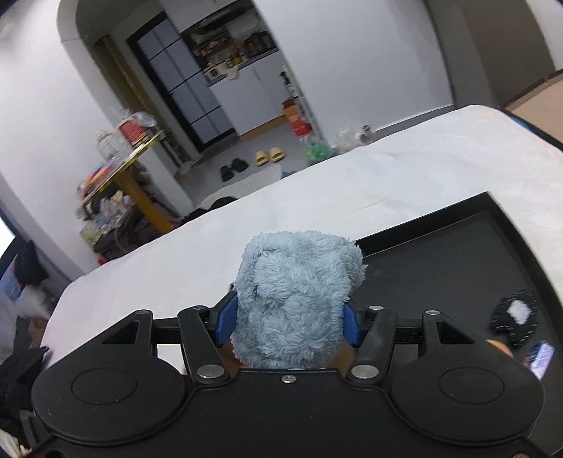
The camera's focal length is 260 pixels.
The spot at (453,264) closer than 0.4 feet to the lens? (Y/N) -> N
Give me the depth of the spot at (133,240). -> ~4.1 feet
How far do you reckon the spot at (264,77) is from the spot at (133,240)? -> ~5.9 feet
Compute the norm of the vector from the spot at (94,216) to the spot at (377,352). -> ~5.7 feet
